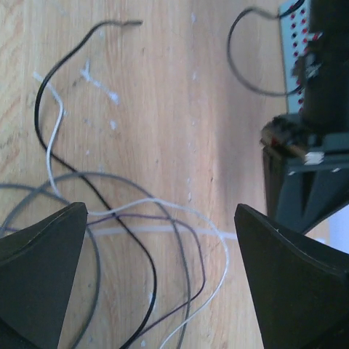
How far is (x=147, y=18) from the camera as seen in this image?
0.894 ft

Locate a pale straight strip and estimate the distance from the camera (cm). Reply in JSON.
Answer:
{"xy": [152, 229], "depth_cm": 26.1}

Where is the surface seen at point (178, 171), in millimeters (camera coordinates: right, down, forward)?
(4, -3, 290)

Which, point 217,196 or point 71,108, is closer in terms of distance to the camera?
point 71,108

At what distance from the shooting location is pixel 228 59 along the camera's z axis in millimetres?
363

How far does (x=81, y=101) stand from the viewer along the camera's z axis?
22.0cm

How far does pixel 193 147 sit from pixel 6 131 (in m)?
0.18

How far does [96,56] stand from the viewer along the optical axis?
23.1cm

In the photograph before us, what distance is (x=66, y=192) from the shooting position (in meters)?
0.21

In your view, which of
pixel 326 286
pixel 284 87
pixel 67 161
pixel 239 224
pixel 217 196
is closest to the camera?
pixel 326 286

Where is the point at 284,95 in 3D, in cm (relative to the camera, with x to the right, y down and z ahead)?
(18.0, -12.9, 46.8)

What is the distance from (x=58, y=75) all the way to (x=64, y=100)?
0.062 ft

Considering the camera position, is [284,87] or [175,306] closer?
[175,306]

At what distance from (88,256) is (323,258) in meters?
0.18

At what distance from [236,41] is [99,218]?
29.7 centimetres

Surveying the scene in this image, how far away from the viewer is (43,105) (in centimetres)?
20.0

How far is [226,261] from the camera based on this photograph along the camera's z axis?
1.103 feet

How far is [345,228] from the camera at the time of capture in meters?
0.59
